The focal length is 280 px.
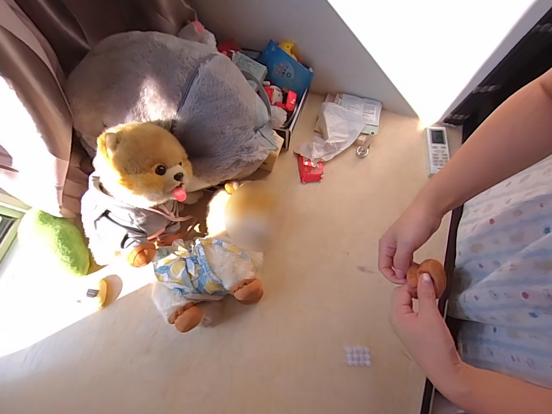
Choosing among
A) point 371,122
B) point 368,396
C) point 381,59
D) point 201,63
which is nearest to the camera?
point 201,63

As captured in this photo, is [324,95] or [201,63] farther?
[324,95]

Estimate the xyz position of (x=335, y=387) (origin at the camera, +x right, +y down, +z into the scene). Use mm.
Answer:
(110, 333, 518)

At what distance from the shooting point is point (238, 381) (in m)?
0.525

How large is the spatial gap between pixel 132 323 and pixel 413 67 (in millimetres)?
765

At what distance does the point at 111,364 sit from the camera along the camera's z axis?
0.539 m

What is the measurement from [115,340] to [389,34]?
779mm

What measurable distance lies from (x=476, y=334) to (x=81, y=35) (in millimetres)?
960

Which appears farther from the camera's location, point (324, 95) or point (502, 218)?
point (324, 95)

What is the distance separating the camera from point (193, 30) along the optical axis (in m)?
0.542

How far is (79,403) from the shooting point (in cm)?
52.8

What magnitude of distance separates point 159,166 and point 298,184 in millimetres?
320

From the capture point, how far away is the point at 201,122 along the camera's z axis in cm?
45.5

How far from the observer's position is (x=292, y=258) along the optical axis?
599 millimetres

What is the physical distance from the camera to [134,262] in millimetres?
473

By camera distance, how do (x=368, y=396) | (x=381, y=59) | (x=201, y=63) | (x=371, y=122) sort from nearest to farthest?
(x=201, y=63)
(x=368, y=396)
(x=381, y=59)
(x=371, y=122)

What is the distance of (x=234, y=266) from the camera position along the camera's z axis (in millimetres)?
489

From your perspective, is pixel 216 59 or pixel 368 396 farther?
pixel 368 396

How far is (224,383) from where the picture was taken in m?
0.523

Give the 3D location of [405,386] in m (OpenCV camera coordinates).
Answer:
(0.240, 0.333, 0.518)

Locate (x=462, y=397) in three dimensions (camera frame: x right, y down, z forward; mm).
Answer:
(189, 193, 283)

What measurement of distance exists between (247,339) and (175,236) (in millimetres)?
246

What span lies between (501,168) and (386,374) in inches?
15.90
